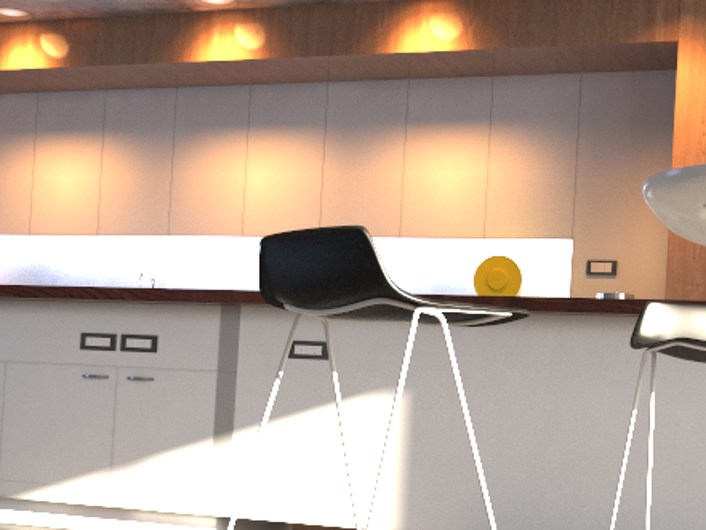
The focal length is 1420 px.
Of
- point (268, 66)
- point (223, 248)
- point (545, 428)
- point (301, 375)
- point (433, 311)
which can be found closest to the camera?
point (433, 311)

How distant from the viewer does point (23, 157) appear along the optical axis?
8.93 metres

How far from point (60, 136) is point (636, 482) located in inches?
202

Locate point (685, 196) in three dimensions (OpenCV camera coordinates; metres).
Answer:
(0.55, -0.11, 2.37)

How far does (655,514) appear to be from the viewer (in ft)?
15.7

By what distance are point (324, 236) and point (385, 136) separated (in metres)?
5.76

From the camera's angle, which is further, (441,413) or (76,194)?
(76,194)

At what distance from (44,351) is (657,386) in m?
2.42

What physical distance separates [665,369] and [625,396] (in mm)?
162

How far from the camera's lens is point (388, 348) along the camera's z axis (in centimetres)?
517

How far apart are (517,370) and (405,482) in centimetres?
57

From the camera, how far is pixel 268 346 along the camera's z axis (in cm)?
533

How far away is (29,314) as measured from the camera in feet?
18.7

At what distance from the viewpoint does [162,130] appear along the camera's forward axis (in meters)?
8.62

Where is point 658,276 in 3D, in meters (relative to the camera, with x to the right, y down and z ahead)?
(1.60, 0.06, 7.52)

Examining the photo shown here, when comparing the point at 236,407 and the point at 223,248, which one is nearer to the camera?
the point at 236,407

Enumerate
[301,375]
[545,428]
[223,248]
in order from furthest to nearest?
[223,248]
[301,375]
[545,428]

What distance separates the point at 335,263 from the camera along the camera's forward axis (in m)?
2.40

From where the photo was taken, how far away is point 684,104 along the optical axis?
23.1ft

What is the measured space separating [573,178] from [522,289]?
2.21ft

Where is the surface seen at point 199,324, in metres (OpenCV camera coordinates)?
(-0.59, 0.23, 5.44)

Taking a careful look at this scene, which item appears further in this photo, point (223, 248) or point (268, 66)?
point (223, 248)

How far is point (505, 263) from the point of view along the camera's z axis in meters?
7.57
